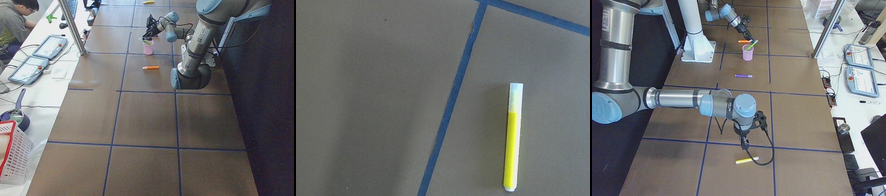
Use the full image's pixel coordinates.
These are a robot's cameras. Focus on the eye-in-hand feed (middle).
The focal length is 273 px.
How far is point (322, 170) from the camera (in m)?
0.350
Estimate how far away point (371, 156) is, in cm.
34.8
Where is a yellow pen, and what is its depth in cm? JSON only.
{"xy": [512, 140], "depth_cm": 33.6}
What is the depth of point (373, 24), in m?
0.340
